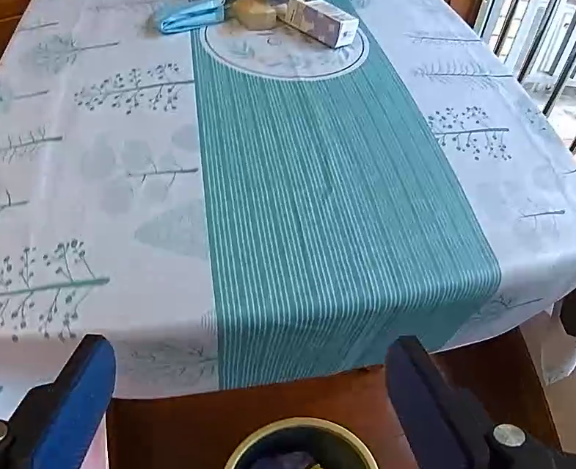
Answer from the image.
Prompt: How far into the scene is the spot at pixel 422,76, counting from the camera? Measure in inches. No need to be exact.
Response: Estimated at 19 in.

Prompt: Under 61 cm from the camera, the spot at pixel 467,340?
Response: Yep

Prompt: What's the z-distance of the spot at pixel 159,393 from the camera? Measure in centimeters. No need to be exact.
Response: It's about 38 cm away.

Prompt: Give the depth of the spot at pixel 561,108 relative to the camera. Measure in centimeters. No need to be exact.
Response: I'd estimate 87 cm.

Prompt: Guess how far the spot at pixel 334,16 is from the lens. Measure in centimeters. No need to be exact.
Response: I'd say 48 cm.

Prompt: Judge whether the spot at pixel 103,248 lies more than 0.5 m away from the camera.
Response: Nope

